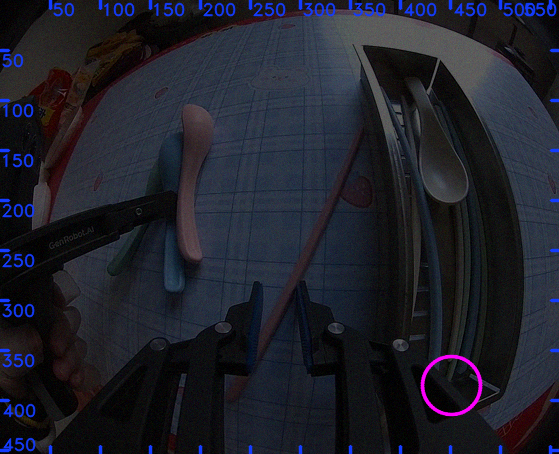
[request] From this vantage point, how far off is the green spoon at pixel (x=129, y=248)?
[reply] 160 millimeters
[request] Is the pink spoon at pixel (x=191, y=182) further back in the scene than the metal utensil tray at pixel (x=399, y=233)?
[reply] Yes
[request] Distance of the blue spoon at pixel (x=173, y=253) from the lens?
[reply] 144 millimeters
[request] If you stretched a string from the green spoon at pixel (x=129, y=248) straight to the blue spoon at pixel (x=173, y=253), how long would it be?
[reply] 59 millimeters
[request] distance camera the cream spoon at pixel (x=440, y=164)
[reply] 114 millimeters
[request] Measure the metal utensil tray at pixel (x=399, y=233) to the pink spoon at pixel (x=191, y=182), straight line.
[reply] 149 millimeters
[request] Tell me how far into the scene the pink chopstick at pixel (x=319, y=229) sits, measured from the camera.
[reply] 137 millimeters
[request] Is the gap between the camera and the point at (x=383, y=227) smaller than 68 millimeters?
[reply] No
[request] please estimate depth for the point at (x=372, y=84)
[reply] 112 millimeters
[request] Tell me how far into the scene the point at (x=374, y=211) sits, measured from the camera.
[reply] 132 millimeters
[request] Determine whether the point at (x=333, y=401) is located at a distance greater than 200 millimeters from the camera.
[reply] No
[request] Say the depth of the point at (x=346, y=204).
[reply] 137 millimeters
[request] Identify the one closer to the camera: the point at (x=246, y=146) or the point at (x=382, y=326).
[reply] The point at (x=382, y=326)
